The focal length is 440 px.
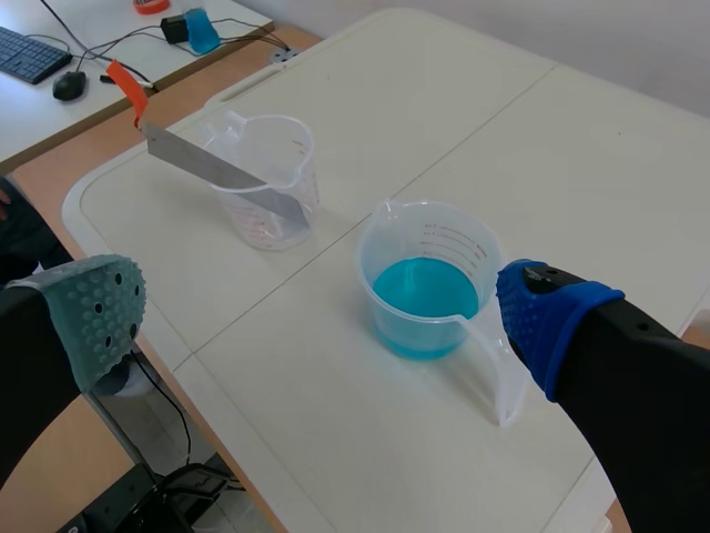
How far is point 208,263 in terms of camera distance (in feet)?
1.30

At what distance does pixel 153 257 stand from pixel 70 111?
0.72 meters

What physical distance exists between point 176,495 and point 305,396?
291 millimetres

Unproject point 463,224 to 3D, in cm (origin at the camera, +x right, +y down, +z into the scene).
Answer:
(7.1, -2.7, 30.1)

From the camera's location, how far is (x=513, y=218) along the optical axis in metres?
0.41

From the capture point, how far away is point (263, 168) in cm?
39.8

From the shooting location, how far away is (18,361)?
7.7 centimetres

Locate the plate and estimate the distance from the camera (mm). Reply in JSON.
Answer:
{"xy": [216, 167], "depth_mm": 334}

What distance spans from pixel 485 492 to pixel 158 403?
1.10 meters

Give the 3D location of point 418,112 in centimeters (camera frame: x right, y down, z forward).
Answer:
(6.7, -17.6, 50.3)

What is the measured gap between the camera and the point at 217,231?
0.42 m

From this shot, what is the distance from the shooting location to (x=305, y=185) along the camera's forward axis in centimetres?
35.3

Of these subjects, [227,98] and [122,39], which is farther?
[122,39]

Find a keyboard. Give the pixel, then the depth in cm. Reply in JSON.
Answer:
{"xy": [34, 53], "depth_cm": 102.8}

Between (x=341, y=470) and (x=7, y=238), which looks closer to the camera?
(x=341, y=470)

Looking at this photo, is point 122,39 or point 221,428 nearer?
point 221,428

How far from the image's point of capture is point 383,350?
1.107 feet

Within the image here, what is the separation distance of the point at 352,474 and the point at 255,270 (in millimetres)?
190

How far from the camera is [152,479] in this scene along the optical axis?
0.48 meters
